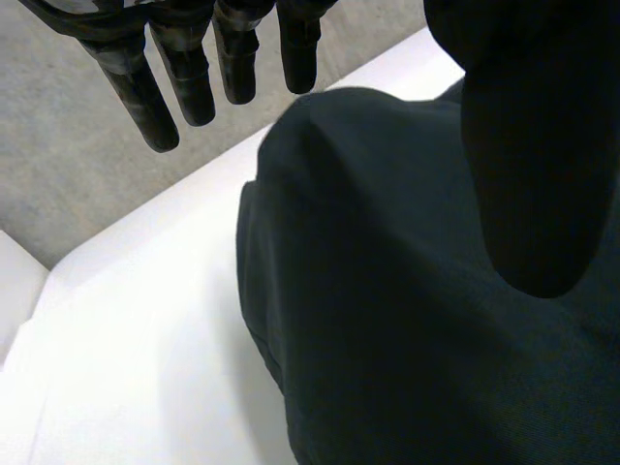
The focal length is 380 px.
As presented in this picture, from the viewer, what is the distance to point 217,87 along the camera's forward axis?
58.7cm

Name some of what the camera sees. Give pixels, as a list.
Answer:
- garment (407,321)

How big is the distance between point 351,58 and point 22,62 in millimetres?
478

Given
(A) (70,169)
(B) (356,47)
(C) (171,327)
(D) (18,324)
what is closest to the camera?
(C) (171,327)

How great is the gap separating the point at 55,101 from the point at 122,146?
98 millimetres

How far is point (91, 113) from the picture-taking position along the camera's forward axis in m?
0.54

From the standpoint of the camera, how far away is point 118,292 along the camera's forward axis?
0.42 metres

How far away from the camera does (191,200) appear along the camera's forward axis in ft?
1.74

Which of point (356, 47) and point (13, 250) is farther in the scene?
point (356, 47)

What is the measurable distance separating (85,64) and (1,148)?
6.39 inches

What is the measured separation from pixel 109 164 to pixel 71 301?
0.22 meters

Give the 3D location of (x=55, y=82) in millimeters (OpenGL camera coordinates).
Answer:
(-344, 206, -507)

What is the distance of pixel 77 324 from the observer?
402mm

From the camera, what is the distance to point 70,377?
0.34 m

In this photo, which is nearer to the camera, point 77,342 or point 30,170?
point 77,342

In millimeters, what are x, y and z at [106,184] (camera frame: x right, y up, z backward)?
(-314, 79, -579)

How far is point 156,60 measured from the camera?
0.54 metres

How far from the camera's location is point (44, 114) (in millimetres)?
516
